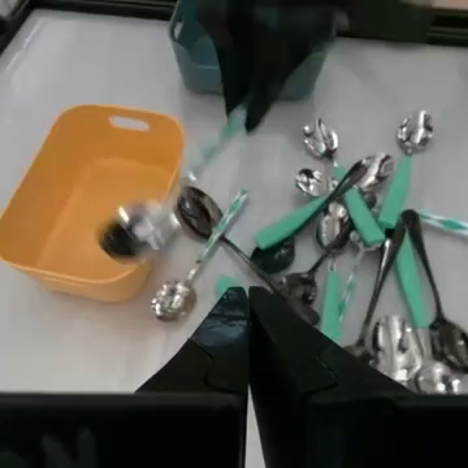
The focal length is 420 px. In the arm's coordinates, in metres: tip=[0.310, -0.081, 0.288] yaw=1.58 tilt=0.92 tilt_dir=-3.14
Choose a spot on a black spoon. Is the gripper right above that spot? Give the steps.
Black spoon: pixel (453, 345)
Going straight down, the gripper lands at: (214, 447)
Offset right in the image ≈ 0.213 m
Offset up in the image ≈ 0.077 m
Image right, in the arm's axes = (cos(yaw), sin(yaw)) = (cos(1.58), sin(1.58)) = (-0.009, 1.000)
Image up, in the arm's axes = (-sin(yaw), cos(yaw)) = (-1.000, -0.009)
Move = offset right * image right + offset up * image up = 0.213 * (-0.009, 1.000) + 0.077 * (-1.000, -0.009) = (-0.079, 0.212) m
Goal = tip + move = (0.310, -0.081) + (-0.079, 0.212) = (0.231, 0.131) m
Length of the move = sqrt((-0.079)^2 + 0.212^2) = 0.226 m
Lined up (within 0.02 m)? 0.226 >= 0.02, so no
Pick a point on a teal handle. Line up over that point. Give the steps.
Teal handle: pixel (403, 261)
Going straight down, the gripper lands at: (214, 447)
Offset right in the image ≈ 0.194 m
Offset up in the image ≈ 0.165 m
Image right, in the arm's axes = (cos(yaw), sin(yaw)) = (cos(1.58), sin(1.58)) = (-0.009, 1.000)
Image up, in the arm's axes = (-sin(yaw), cos(yaw)) = (-1.000, -0.009)
Move = offset right * image right + offset up * image up = 0.194 * (-0.009, 1.000) + 0.165 * (-1.000, -0.009) = (-0.167, 0.193) m
Goal = tip + move = (0.310, -0.081) + (-0.167, 0.193) = (0.143, 0.112) m
Length of the move = sqrt((-0.167)^2 + 0.193^2) = 0.255 m
Lined up before moving (within 0.02 m)? 0.255 >= 0.02, so no
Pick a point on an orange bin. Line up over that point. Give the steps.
Orange bin: pixel (107, 163)
Going straight down, the gripper lands at: (214, 447)
Offset right in the image ≈ -0.126 m
Offset up in the image ≈ 0.313 m
Image right, in the arm's axes = (cos(yaw), sin(yaw)) = (cos(1.58), sin(1.58)) = (-0.009, 1.000)
Image up, in the arm's axes = (-sin(yaw), cos(yaw)) = (-1.000, -0.009)
Move = offset right * image right + offset up * image up = -0.126 * (-0.009, 1.000) + 0.313 * (-1.000, -0.009) = (-0.312, -0.129) m
Goal = tip + move = (0.310, -0.081) + (-0.312, -0.129) = (-0.002, -0.210) m
Length of the move = sqrt((-0.312)^2 + (-0.129)^2) = 0.338 m
Lined up before moving (within 0.02 m)? 0.338 >= 0.02, so no
